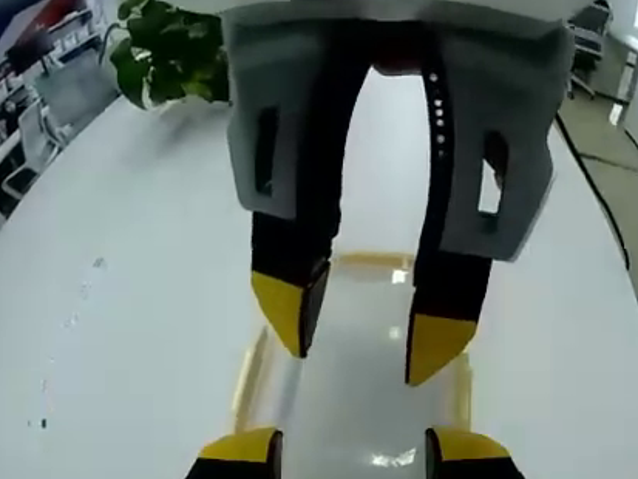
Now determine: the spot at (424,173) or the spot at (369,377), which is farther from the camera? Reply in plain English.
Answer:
I think the spot at (424,173).
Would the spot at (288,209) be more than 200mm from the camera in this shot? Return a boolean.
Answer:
false
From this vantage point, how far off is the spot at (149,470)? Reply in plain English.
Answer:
The camera is 184mm from the spot at (149,470).
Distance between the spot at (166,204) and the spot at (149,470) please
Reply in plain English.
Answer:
309mm or so.
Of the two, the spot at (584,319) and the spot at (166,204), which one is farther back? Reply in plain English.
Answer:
I think the spot at (166,204).
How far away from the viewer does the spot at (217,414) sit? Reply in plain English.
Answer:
Maybe 210mm.
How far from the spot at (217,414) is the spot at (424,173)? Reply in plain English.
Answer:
Around 312mm.
